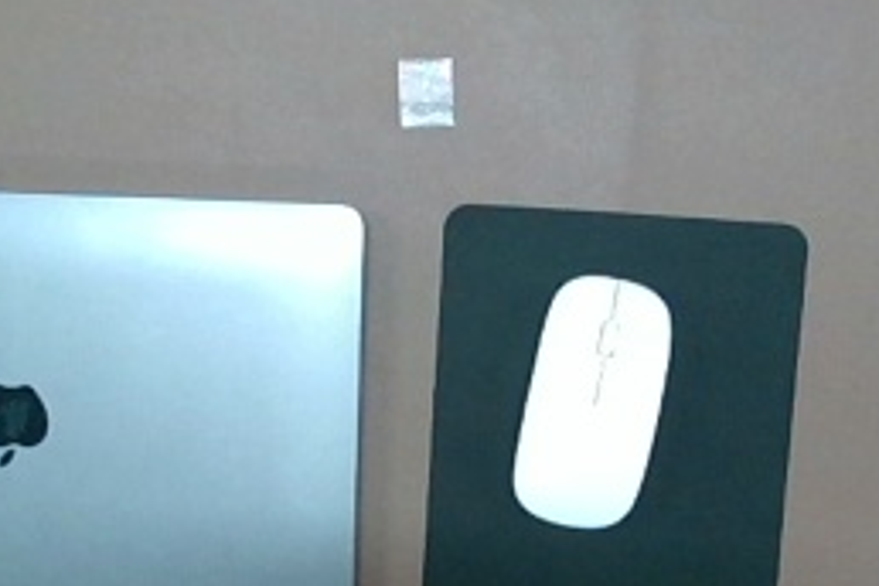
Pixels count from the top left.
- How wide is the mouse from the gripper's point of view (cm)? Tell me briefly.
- About 5.9 centimetres.
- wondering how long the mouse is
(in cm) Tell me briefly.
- Maybe 11.3 centimetres.
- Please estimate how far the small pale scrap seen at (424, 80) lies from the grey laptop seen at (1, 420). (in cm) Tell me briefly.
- I get 24.3 centimetres.
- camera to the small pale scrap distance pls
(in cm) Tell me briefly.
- Looks like 58.6 centimetres.
